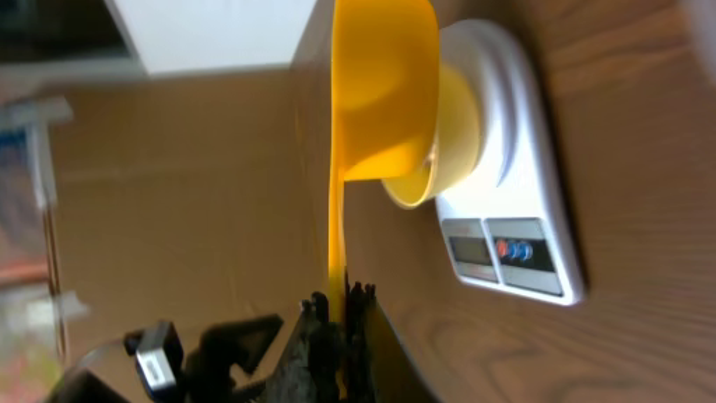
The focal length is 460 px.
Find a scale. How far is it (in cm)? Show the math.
Location: (502, 207)
Edges: (459, 23), (521, 296)
Apparent span = √((521 - 459)² + (296 - 23)²) = 280 px
Physical span ≈ 21.3 cm
Depth = focal length · physical span / apparent span = 460 · 21.3 / 280 = 35.0 cm
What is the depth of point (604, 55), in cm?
26.2
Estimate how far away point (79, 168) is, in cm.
102.6
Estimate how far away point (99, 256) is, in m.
1.012
